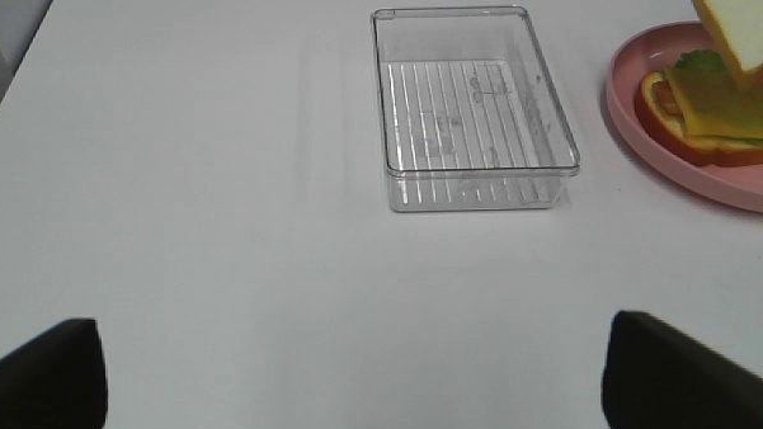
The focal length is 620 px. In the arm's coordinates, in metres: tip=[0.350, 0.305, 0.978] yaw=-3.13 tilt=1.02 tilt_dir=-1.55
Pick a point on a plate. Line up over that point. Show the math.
Plate: at (735, 187)
Spot straight below the gripper: below the image
Error right in the image ≈ 0.270 m
Error up in the image ≈ 0.225 m
Image right, in the arm's axes = (cos(yaw), sin(yaw)) = (cos(-3.13), sin(-3.13)) = (-1.000, -0.012)
Image up, in the arm's axes = (-sin(yaw), cos(yaw)) = (0.012, -1.000)
Move = error right × image right + error up × image up = 0.270 × (-1.000, -0.012) + 0.225 × (0.012, -1.000) = (-0.267, -0.228) m
Goal = tip + move = (0.350, 0.305) + (-0.267, -0.228) = (0.083, 0.077) m
Length of the move = √((-0.267)² + (-0.228)²) = 0.351 m
Lined up before the move (within 0.02 m)? 0.351 ≥ 0.02, so no
